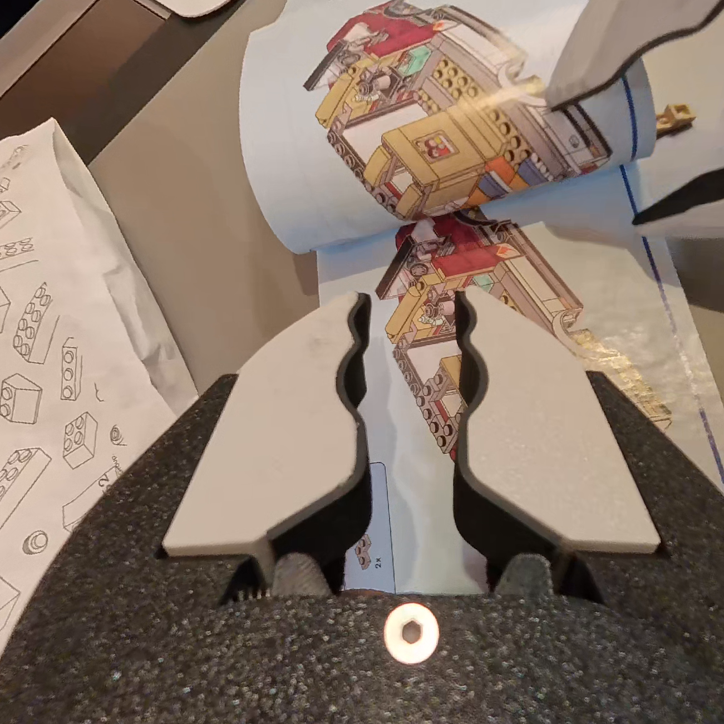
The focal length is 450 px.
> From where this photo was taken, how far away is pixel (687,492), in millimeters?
65mm
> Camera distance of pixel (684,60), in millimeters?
149mm
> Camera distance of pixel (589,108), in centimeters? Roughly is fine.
12cm
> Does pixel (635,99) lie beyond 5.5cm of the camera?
Yes
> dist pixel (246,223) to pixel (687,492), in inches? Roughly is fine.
8in
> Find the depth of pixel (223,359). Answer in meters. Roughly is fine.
0.20m
